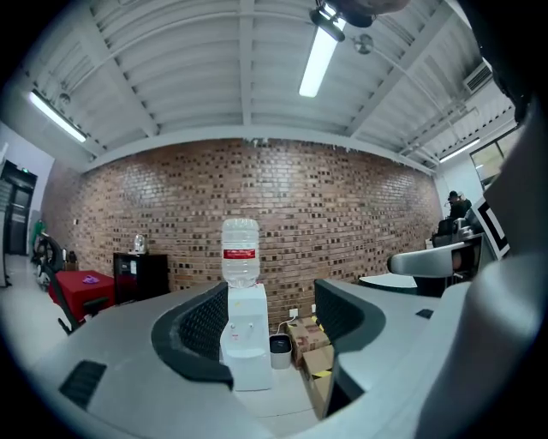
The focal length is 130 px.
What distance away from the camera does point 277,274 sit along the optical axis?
4.071ft

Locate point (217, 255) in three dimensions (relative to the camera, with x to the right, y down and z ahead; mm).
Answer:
(-553, 362, 1193)

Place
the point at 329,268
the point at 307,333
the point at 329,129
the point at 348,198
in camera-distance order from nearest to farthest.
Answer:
the point at 307,333 < the point at 329,268 < the point at 348,198 < the point at 329,129

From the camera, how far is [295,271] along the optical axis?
127.0 centimetres

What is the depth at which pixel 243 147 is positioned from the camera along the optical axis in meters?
1.451

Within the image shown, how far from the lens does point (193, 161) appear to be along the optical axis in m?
1.328

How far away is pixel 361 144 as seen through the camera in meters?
1.805

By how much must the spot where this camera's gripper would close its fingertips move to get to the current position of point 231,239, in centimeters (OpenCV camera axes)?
(-25.3, 7.2, 62.8)

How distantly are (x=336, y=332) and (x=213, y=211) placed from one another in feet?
4.512

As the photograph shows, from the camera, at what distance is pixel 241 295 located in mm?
665

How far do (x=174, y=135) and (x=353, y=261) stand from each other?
2.871 meters

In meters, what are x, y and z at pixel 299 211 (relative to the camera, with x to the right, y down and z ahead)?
(0.286, -0.078, 1.393)

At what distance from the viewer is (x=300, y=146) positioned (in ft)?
5.160

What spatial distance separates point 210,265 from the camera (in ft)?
3.823

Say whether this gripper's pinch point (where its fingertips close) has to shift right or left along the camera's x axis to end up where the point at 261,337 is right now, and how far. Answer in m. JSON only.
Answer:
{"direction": "left", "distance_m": 0.077}

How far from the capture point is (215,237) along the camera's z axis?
1219 millimetres

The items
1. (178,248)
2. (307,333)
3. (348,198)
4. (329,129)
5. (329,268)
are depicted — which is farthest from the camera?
(329,129)

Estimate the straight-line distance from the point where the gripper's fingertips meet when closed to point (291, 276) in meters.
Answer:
1.281

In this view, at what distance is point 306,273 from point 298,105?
215.3cm

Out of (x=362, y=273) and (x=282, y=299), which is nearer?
(x=282, y=299)

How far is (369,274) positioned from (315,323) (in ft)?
3.133

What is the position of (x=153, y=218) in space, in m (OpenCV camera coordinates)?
(-1.339, -0.003, 1.145)

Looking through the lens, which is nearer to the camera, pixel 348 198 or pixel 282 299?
pixel 282 299

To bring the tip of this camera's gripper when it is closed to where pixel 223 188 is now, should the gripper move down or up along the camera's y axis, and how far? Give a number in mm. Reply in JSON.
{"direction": "up", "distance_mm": 380}

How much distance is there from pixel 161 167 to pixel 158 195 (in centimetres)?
37.6

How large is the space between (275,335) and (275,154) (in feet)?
6.514

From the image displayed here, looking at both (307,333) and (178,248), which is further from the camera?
(178,248)
